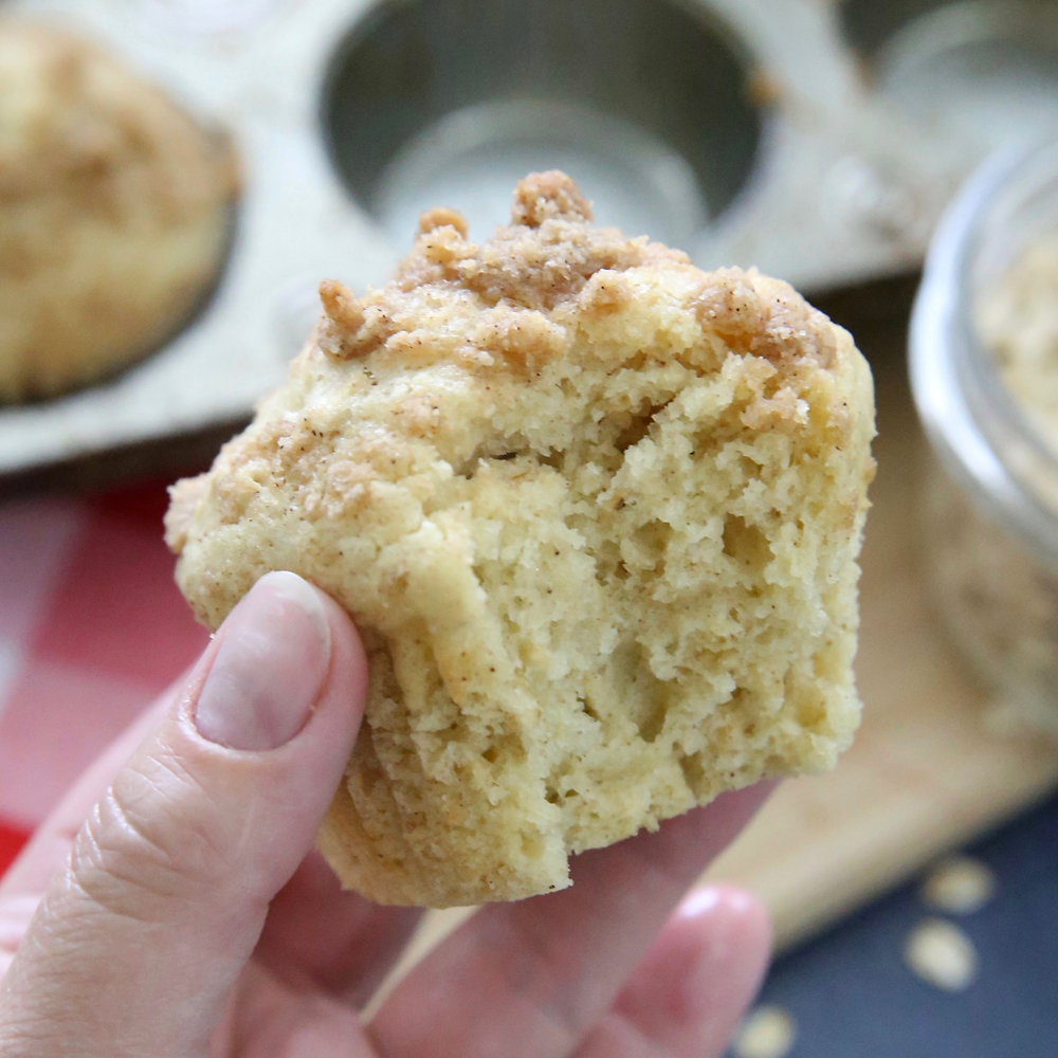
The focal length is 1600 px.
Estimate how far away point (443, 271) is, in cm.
15.1
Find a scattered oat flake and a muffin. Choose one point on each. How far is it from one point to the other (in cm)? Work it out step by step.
Scattered oat flake: at (942, 954), depth ≈ 22.6 cm
Muffin: at (553, 543), depth ≈ 14.7 cm
Difference across the image ≈ 8.1 cm
Depth difference = 22.6 − 14.7 = 7.9 cm
Total distance = √(difference across the image² + depth difference²) = √(8.1² + 7.9²) = 11.3 cm
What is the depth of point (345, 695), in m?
0.144
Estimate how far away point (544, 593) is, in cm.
14.7
